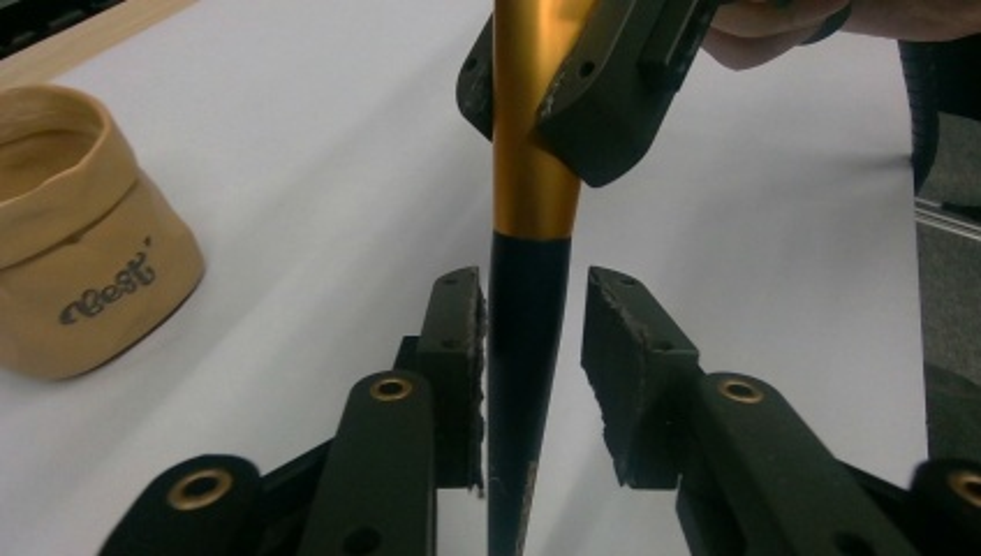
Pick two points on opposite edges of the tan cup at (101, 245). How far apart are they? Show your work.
Real size ≈ 9.6 cm
Opposite edges: (101, 107), (101, 362)
Size in pixels = 362 − 107 = 255 px
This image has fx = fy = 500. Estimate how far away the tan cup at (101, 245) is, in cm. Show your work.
Distance from the camera = focal length × real size ÷ size in pixels = 500 × 9.6 ÷ 255 = 18.8 cm
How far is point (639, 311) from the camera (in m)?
0.088
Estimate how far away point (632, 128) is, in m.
0.084
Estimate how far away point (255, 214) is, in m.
0.254
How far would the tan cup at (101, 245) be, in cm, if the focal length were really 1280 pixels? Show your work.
Distance from the camera = focal length × real size ÷ size in pixels = 1280 × 9.6 ÷ 255 = 48.2 cm
